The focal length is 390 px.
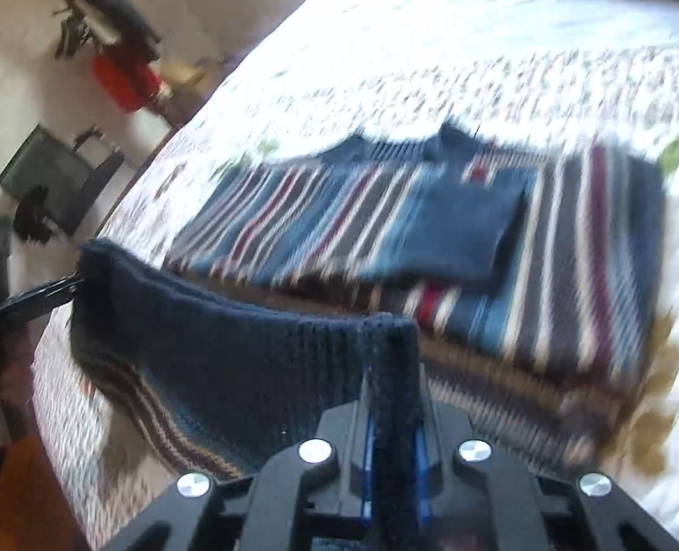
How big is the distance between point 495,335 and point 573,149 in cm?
19.7

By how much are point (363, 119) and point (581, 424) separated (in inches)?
17.75

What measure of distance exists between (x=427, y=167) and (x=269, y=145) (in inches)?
13.13

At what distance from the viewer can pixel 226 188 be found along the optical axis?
514mm

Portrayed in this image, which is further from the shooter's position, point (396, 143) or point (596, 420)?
point (396, 143)

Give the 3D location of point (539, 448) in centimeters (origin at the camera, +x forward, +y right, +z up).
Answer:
(16.5, 9.8, -8.8)

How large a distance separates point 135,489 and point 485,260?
39.0 cm

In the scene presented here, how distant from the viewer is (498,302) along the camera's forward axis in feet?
0.710

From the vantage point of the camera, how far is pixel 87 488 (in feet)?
1.212

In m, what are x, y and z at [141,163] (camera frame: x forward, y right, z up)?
(2.020, -1.171, 0.642)

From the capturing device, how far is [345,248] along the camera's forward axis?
0.308 m

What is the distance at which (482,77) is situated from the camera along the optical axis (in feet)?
1.370

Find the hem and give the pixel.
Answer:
(239, 348)

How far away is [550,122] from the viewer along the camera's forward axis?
1.030 ft

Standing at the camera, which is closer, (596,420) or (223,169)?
(596,420)

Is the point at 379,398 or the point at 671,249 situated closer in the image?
the point at 379,398

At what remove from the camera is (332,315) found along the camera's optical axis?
300 mm

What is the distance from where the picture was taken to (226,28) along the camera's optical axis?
90.60 inches
